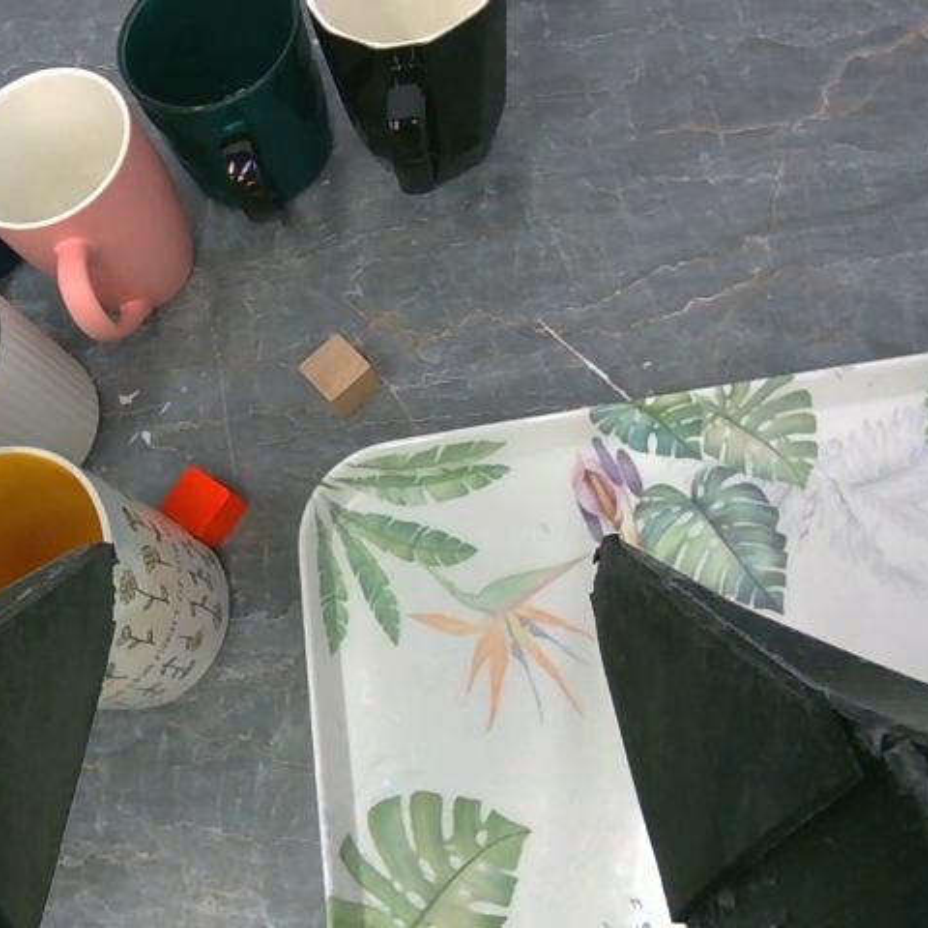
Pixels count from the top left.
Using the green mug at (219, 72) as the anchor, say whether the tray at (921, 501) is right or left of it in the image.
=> right
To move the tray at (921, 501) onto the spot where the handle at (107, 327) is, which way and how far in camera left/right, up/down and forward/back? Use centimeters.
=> left 33.7 centimetres, up 7.4 centimetres and forward 2.5 centimetres
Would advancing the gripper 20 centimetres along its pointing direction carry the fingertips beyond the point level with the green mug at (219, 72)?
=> no
